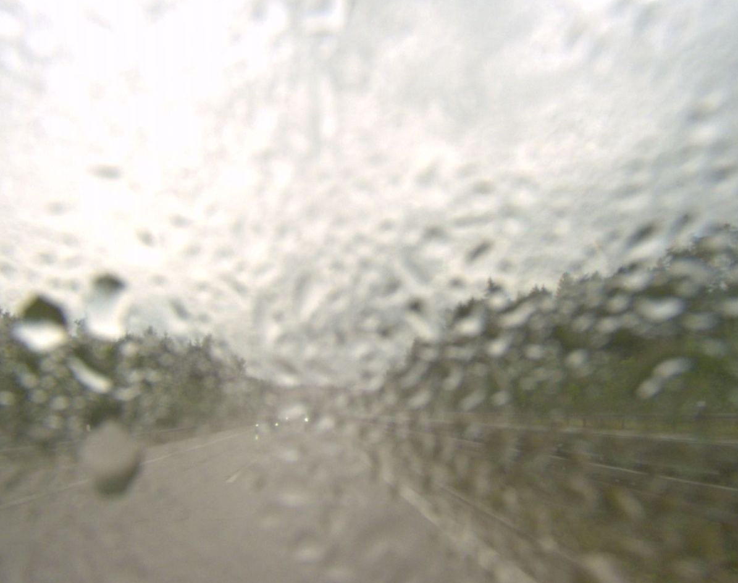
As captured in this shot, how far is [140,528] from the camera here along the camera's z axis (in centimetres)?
751

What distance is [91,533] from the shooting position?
7.06 metres

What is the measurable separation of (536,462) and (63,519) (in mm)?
8123

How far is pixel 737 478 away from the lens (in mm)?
4805

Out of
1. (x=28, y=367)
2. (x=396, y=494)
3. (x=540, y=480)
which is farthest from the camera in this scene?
(x=28, y=367)

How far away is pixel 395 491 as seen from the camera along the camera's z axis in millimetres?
10954

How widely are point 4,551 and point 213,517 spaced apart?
274 cm

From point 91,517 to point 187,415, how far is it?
45.3 meters

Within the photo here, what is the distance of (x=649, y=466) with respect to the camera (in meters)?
6.01

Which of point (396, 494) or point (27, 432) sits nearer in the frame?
point (396, 494)

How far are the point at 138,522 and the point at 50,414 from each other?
18.1m

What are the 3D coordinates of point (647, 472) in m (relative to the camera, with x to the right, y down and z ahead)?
(3.31, 2.18, 6.82)

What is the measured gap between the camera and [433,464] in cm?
1437

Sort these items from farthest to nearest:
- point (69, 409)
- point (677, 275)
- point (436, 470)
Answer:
point (677, 275)
point (69, 409)
point (436, 470)

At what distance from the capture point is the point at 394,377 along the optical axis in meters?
3.32

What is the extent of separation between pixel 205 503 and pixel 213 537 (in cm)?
313

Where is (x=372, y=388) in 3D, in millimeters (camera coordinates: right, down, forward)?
(13, 625, 3561)

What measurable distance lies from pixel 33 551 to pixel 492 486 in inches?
308

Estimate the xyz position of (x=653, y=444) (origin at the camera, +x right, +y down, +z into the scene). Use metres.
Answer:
(1.34, 0.74, 2.73)

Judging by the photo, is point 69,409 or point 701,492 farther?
point 69,409

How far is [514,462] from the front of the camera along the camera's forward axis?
9.14 m

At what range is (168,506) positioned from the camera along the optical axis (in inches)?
363
